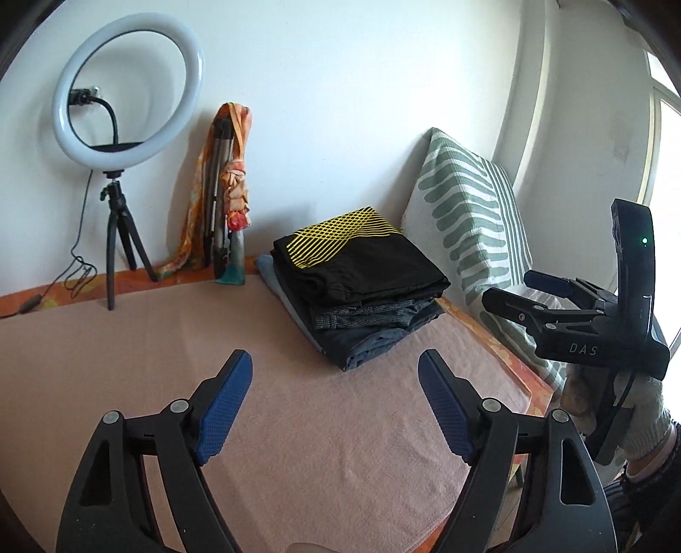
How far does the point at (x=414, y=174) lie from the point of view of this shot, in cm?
72.3 centimeters

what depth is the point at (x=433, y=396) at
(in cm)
9.6 centimeters

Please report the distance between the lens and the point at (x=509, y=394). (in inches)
14.5 inches

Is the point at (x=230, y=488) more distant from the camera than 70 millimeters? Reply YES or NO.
YES

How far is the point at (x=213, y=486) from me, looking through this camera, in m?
0.178 meters

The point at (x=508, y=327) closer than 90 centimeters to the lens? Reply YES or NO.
YES

